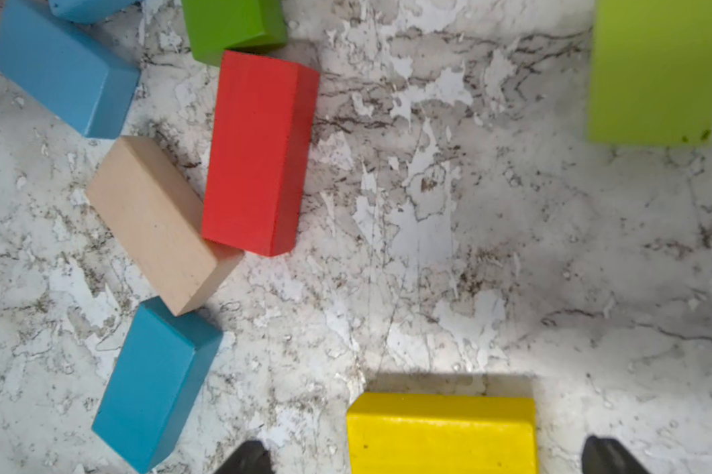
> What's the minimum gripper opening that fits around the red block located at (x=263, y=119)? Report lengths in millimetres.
32
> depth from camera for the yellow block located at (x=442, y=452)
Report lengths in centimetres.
14.1
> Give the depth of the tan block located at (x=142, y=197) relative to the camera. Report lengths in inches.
6.5
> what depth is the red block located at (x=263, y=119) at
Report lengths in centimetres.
14.7
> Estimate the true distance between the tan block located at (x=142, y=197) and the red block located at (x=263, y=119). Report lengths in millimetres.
58
